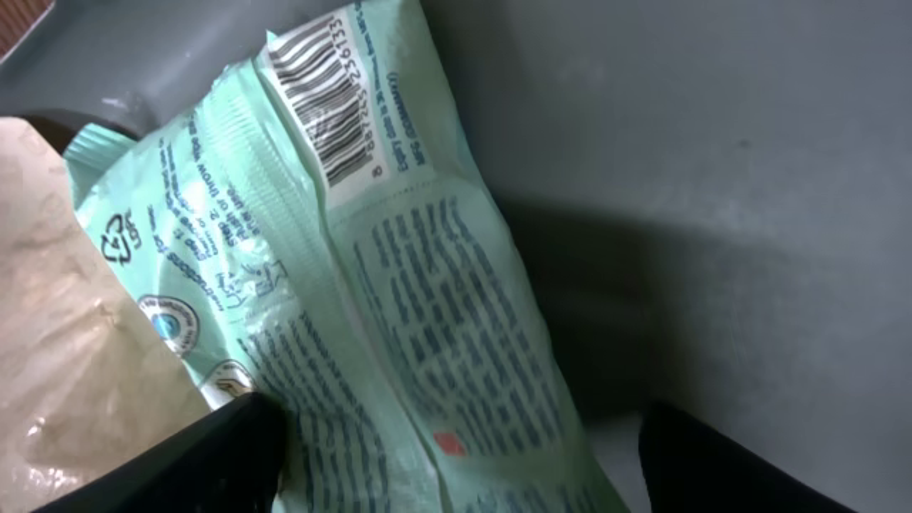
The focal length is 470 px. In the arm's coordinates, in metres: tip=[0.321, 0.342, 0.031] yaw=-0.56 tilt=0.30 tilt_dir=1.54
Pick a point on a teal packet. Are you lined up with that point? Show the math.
Teal packet: pixel (295, 228)
Going straight down, the gripper lands at: (452, 421)
Offset right in the picture ≈ -0.023 m
Offset up in the picture ≈ 0.041 m
Picture right, in the arm's axes = (cos(yaw), sin(yaw)) = (cos(-0.56), sin(-0.56)) = (0.847, -0.531)
Picture up, in the arm's axes = (-sin(yaw), cos(yaw)) = (0.531, 0.847)
Move = offset right * picture right + offset up * picture up = -0.023 * (0.847, -0.531) + 0.041 * (0.531, 0.847) = (0.002, 0.047) m
New position = tip + move = (0.321, 0.342) + (0.002, 0.047) = (0.323, 0.389) m
Distance to move = sqrt(0.002^2 + 0.047^2) = 0.047 m
Lined up (within 0.02 m)? 0.047 >= 0.02, so no
